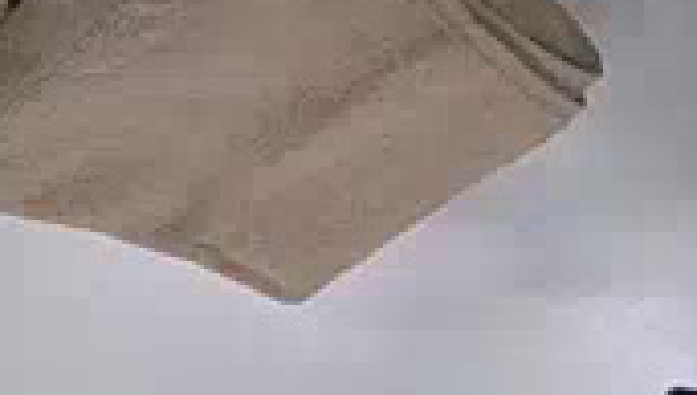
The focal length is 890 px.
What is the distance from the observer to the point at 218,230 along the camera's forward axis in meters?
0.40

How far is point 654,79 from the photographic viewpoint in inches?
15.92

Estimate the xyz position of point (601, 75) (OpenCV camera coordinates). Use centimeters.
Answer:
(9.6, -4.8, 36.5)

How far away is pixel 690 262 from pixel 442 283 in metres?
0.14

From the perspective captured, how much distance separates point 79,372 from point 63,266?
0.393 ft

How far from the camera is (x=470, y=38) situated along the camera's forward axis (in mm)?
337

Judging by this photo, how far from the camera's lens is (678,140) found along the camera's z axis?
0.44 meters

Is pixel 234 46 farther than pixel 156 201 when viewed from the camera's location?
No

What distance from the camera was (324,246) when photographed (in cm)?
42.0

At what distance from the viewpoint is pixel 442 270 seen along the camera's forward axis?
50.2cm

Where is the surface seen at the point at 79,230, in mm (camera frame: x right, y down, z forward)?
(-132, 16, 422)

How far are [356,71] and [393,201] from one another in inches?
3.04

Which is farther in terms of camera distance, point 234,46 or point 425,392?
point 425,392

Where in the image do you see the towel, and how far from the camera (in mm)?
(226, 91), 340 mm

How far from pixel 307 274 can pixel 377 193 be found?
0.189ft

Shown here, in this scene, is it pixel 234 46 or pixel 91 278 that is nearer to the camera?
pixel 234 46

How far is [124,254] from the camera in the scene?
0.44m

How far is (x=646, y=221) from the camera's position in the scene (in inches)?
19.48
